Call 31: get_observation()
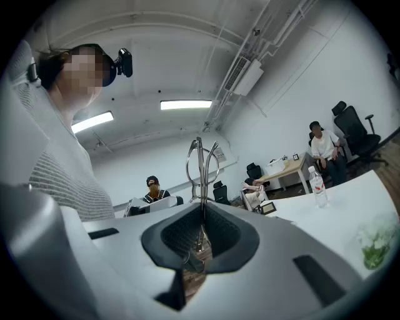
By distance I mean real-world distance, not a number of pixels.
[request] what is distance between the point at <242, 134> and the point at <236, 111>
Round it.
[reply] 0.8 m
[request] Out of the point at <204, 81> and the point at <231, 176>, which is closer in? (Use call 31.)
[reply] the point at <204, 81>
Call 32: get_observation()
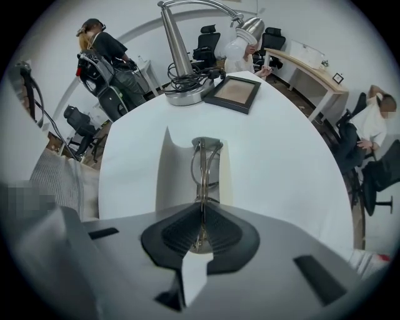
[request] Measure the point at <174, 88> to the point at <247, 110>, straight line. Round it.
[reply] 0.2 m
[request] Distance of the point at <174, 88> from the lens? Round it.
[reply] 0.2 m
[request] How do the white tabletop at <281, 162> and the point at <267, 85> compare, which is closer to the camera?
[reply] the white tabletop at <281, 162>
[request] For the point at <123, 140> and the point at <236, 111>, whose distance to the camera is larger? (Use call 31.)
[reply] the point at <236, 111>
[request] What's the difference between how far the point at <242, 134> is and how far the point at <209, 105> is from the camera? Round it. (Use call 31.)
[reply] 0.8 m
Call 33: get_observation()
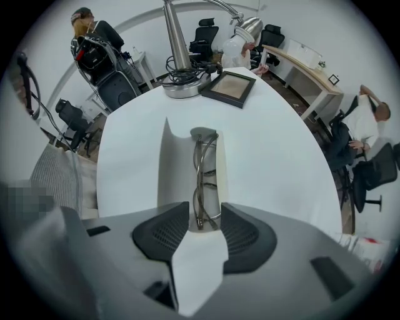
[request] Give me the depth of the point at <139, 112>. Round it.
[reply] 0.2 m
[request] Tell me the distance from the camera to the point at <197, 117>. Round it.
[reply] 0.2 m
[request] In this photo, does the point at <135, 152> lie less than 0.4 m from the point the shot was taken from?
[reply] yep
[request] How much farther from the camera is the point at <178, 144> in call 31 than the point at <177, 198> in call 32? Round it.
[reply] 3.0 m
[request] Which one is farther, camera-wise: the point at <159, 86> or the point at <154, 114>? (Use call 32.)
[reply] the point at <159, 86>
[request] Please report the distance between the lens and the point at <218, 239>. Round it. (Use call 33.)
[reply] 0.1 m
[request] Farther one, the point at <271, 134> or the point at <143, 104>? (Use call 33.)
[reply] the point at <143, 104>
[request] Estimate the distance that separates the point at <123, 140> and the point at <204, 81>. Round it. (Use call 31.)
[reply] 2.7 m
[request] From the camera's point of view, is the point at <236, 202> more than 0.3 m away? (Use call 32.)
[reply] nope
